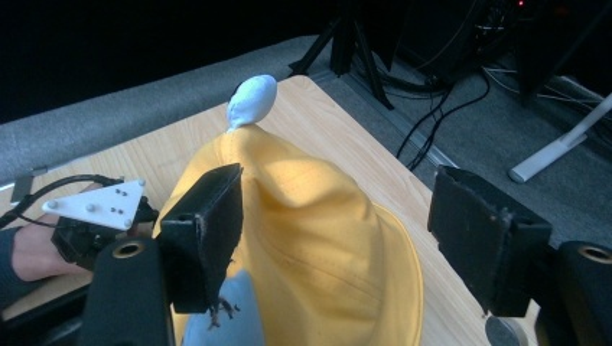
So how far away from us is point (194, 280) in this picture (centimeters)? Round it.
7 cm.
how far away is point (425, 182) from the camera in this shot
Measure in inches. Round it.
51 in.
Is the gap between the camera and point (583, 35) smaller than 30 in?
No.
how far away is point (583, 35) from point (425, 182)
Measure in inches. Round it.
30 in.
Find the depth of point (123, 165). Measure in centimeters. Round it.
50 cm.
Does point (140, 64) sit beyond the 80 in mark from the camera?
No.
